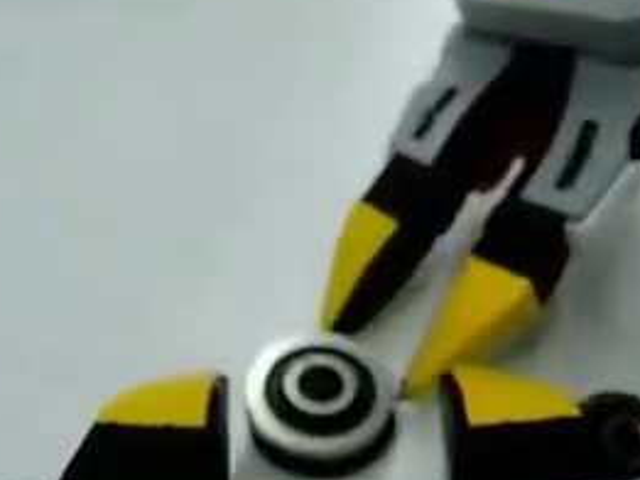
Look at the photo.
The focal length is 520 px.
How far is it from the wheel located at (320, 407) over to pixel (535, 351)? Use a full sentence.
Between the wheel located at (320, 407) and pixel (535, 351), the distance is 0.086 m.

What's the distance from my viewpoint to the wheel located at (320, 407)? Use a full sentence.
The distance between the lens and the wheel located at (320, 407) is 0.137 m.

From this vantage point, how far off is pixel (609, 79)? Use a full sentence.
The distance from the camera to pixel (609, 79) is 0.147 m.

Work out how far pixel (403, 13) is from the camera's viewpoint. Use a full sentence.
From the viewpoint of this photo, pixel (403, 13) is 0.441 m away.

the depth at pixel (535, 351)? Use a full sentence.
From the viewpoint of this photo, pixel (535, 351) is 0.176 m away.

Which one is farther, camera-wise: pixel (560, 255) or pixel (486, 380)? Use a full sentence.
Of pixel (560, 255) and pixel (486, 380), the one with the larger depth is pixel (560, 255).

